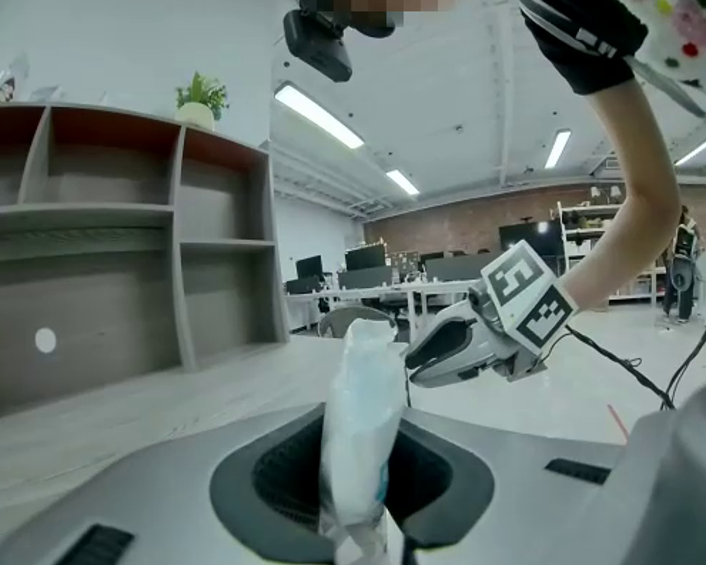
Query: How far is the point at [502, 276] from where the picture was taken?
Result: approx. 7.8 inches
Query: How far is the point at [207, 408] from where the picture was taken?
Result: approx. 9.0 inches
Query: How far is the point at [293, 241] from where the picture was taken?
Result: approx. 155.0 inches
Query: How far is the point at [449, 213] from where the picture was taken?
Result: approx. 180.7 inches
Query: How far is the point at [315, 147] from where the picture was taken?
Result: approx. 112.6 inches
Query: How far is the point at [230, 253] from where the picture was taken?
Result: approx. 21.9 inches
